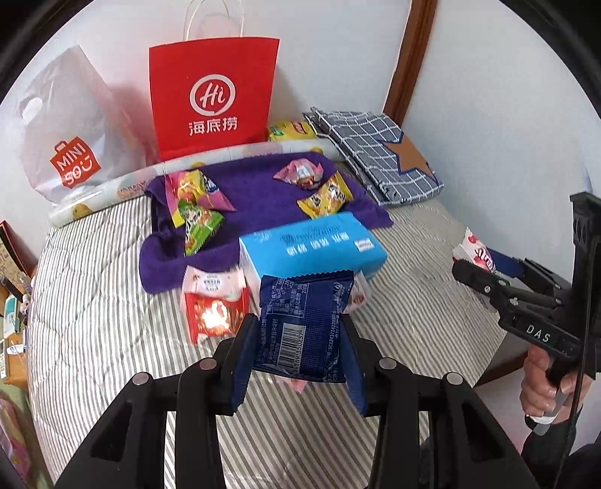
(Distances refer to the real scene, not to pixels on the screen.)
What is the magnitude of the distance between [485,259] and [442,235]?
0.294 m

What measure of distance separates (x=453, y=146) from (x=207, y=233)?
674 millimetres

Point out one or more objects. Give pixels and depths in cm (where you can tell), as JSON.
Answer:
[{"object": "purple towel", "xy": [259, 188], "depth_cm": 39.9}, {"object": "blue tissue pack", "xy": [312, 248], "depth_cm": 24.6}, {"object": "dark blue snack packet", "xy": [305, 323], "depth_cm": 10.7}, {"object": "red paper bag", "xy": [214, 97], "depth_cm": 34.0}, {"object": "white Miniso bag", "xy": [71, 127]}, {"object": "red packet", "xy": [214, 312], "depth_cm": 21.0}]

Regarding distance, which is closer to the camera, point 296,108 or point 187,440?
point 187,440

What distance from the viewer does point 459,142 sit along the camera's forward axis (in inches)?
19.74

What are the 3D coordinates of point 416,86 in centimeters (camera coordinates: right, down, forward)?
(36.9, -51.5, 54.6)

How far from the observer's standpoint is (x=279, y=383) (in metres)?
0.199

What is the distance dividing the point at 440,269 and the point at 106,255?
0.539 meters

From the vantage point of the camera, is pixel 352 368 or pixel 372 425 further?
pixel 372 425

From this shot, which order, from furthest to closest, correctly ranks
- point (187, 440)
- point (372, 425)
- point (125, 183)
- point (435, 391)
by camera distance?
point (125, 183)
point (372, 425)
point (435, 391)
point (187, 440)

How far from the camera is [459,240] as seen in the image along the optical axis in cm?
42.3

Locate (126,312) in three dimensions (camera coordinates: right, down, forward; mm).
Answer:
(-212, 79, 213)

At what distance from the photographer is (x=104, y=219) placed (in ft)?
1.001

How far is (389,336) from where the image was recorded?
252mm

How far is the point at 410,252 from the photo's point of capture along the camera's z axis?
1.183 ft

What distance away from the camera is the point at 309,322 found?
0.107m

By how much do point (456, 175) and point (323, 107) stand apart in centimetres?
43.2

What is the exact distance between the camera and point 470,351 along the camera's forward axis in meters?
0.248
